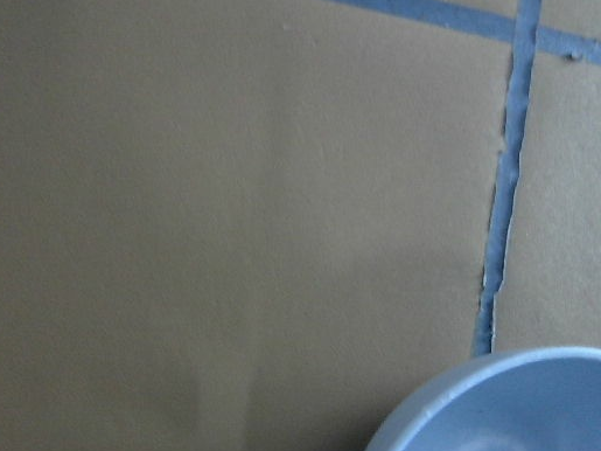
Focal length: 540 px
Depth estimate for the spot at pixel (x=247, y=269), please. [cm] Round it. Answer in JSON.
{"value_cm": 20}

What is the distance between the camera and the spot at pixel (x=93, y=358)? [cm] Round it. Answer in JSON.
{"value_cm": 19}

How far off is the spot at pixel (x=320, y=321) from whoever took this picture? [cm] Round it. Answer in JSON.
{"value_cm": 20}

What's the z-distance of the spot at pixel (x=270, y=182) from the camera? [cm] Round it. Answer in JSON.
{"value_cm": 20}

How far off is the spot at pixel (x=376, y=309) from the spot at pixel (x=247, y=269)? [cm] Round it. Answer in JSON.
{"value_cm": 5}

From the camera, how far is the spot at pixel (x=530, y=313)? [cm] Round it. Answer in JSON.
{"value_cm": 21}

